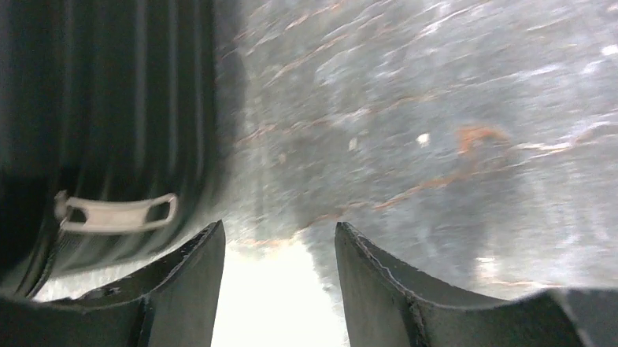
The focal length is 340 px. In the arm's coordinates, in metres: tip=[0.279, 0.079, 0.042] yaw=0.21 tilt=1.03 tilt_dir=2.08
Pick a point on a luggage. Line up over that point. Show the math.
Luggage: at (88, 76)
Spot straight below the gripper: (308, 226)
Error right in the picture ≈ -0.063 m
Error up in the picture ≈ 0.063 m
Picture right, in the arm's axes = (cos(yaw), sin(yaw)) = (cos(0.21), sin(0.21)) = (0.978, 0.208)
Picture up, in the arm's axes = (-sin(yaw), cos(yaw)) = (-0.208, 0.978)
Move = error right · picture right + error up · picture up = -0.063 · (0.978, 0.208) + 0.063 · (-0.208, 0.978) = (-0.075, 0.049) m
Goal = tip + move = (0.279, 0.079) + (-0.075, 0.049) = (0.204, 0.128) m
Distance to move = √((-0.075)² + 0.049²) = 0.090 m
Lined up before the move (within 0.02 m)? 0.090 ≥ 0.02, so no
